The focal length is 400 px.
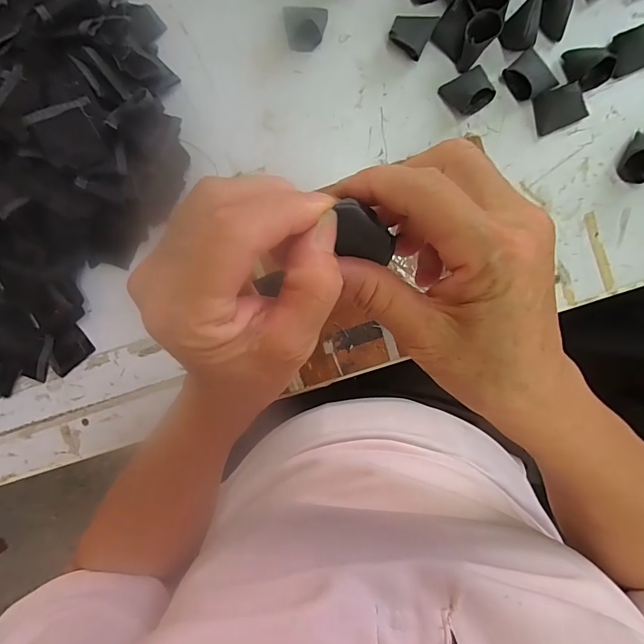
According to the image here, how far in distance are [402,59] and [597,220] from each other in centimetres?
24.0

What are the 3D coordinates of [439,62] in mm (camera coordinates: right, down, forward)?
(111, -245, 396)

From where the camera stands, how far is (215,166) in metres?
0.40

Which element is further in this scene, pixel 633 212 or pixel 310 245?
pixel 633 212

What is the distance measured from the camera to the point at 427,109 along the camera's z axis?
39.8cm

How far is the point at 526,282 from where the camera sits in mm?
137

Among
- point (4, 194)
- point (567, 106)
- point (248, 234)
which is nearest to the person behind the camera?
point (248, 234)

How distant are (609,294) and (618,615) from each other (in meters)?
0.30

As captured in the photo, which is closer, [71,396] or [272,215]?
[272,215]

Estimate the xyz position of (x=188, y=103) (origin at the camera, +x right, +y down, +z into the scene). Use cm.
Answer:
(-13.2, -21.4, 40.1)

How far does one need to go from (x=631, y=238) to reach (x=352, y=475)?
346 millimetres

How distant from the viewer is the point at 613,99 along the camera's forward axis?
0.39 m

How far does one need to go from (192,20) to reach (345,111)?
17.3 cm

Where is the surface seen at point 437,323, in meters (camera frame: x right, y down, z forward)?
(0.044, 0.001, 0.155)

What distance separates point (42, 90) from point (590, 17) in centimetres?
48.8

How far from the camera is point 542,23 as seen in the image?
37.9cm

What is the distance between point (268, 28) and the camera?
0.40m

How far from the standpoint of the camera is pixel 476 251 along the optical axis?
0.14 metres

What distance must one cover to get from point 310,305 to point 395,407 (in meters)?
0.27

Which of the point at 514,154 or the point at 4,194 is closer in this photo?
the point at 4,194

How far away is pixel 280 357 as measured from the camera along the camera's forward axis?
0.15 meters

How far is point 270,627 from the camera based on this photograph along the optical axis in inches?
6.32

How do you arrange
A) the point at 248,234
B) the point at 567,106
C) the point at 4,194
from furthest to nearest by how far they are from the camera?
1. the point at 567,106
2. the point at 4,194
3. the point at 248,234
